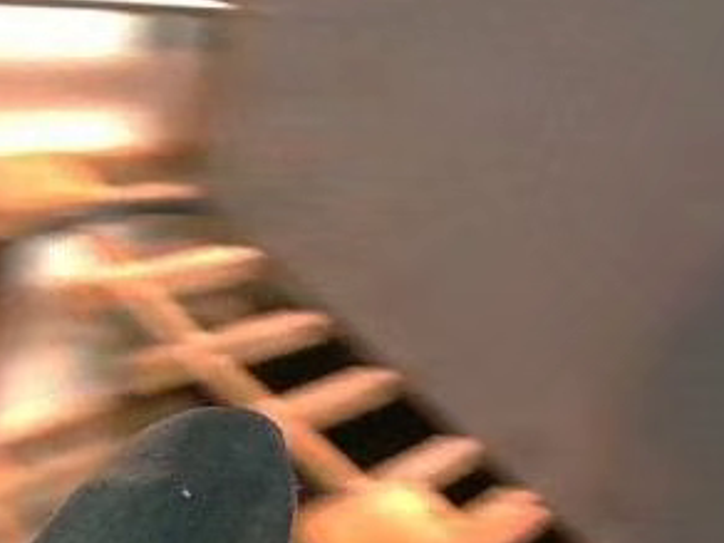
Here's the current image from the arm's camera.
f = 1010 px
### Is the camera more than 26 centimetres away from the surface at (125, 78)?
Yes

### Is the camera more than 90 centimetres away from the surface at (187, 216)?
No

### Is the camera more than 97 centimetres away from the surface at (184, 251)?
No

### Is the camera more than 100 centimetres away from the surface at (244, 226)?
No

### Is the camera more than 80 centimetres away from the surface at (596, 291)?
No

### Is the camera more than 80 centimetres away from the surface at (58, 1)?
No

